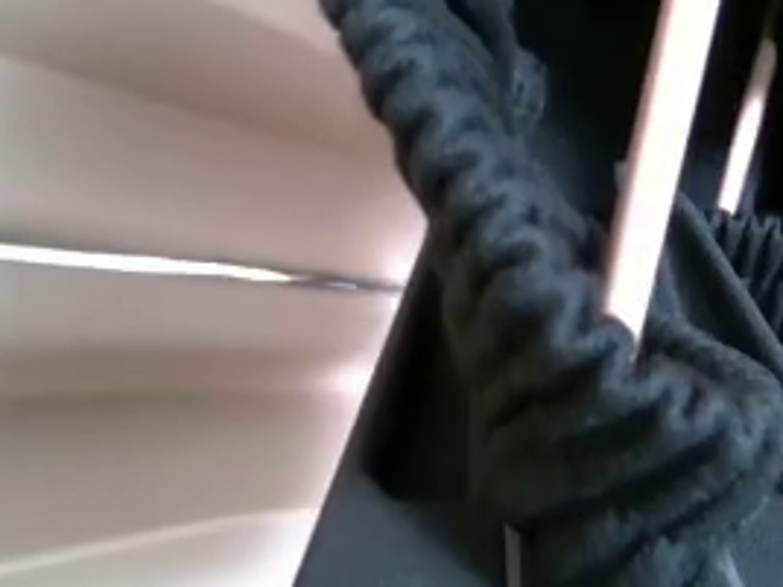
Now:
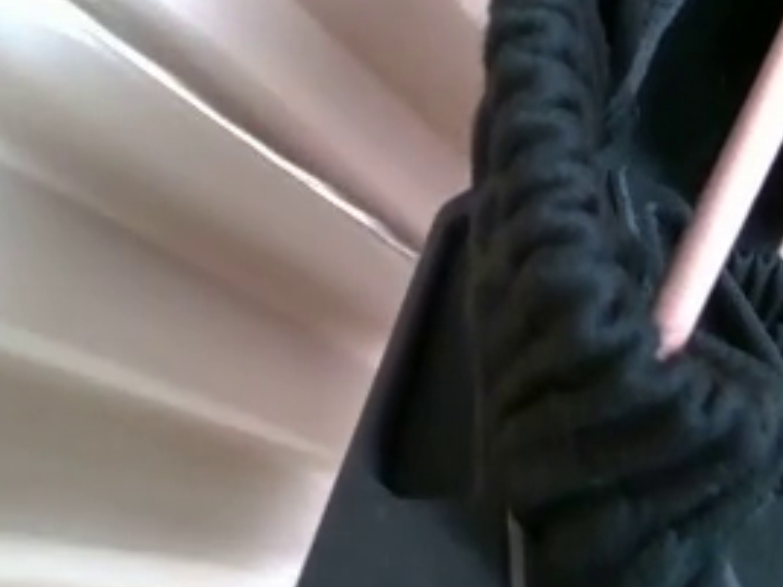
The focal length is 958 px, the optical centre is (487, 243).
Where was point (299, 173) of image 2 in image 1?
[112, 257]
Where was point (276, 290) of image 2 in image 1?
[142, 381]
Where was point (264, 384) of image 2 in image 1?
[172, 475]
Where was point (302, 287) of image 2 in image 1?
[171, 364]
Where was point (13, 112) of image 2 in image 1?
out of view
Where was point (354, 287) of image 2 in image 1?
[230, 337]
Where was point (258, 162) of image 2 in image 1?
[57, 268]
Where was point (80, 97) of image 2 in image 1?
out of view
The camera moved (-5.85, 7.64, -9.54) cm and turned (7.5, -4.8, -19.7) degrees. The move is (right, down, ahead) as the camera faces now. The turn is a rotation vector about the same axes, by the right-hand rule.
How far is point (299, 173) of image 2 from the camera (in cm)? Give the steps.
Match in image 1: (112, 257)
Lens distortion: small
Corrected for the turn = (112, 257) rotated by (-7.5, 4.8, 19.7) degrees = (195, 268)
Shift in x = 195 − 299 = -104 px
Pixels from centre = 195 − 487 = -292 px
Depth = (focal length × move right − pixels from centre × move ahead) / shift = (958 × (-5.85) − (-292) × (-9.54)) / (-104) = (-5604.3 − 2785.68) / (-104) = -8389.98 / (-104) = 80.7 cm
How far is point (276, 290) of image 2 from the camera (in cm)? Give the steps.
Match in image 1: (142, 381)
Lens distortion: small
Corrected for the turn = (142, 381) rotated by (-7.5, 4.8, 19.7) degrees = (176, 393)
Shift in y = 393 − 290 = 103 px
Pixels from centre = 393 − 243 = 150 px
Depth = (focal length × move down − pixels from centre × move ahead) / shift = (958 × 7.64 − 150 × (-9.54)) / 103 = (7319.12 − (-1431)) / 103 = 8750.12 / 103 = 85.0 cm
